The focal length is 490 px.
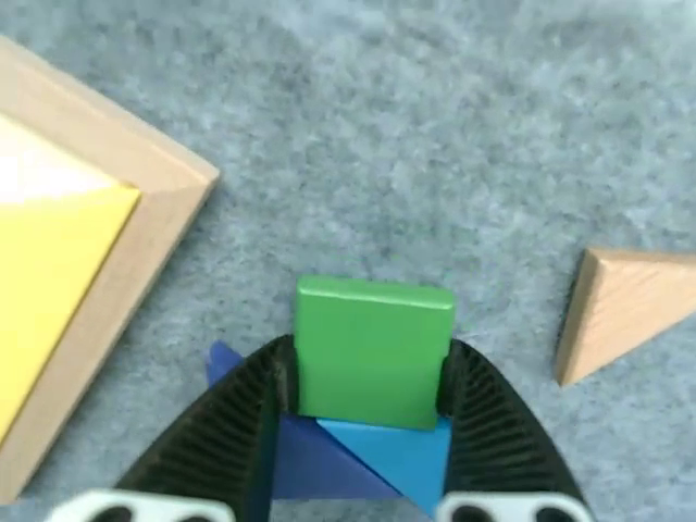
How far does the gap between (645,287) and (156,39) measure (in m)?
0.107

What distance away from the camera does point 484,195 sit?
0.103 metres

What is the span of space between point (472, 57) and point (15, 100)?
0.084 meters

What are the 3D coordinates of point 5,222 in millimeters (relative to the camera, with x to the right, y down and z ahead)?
(-71, -8, 98)

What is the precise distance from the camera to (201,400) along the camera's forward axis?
95 mm

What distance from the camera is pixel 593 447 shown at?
133 mm

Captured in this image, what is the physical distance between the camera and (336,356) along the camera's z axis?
0.364ft

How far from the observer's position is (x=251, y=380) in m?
0.102

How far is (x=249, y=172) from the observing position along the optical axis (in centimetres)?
10.2

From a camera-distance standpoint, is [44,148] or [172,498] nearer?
[172,498]

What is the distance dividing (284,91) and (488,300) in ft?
0.210

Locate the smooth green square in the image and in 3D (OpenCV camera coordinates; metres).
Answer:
(375, 343), at (0.003, 0.018, 0.109)

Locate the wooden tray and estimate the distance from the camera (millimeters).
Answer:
(152,228), 99 millimeters

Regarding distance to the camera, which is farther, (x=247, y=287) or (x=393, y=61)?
(x=247, y=287)

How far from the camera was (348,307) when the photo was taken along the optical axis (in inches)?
4.18

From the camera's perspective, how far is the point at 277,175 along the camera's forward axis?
0.102 meters

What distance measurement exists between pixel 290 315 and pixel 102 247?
0.140ft

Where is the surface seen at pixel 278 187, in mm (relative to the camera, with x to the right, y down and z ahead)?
(-17, -16, 104)

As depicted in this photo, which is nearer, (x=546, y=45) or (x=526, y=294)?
(x=546, y=45)
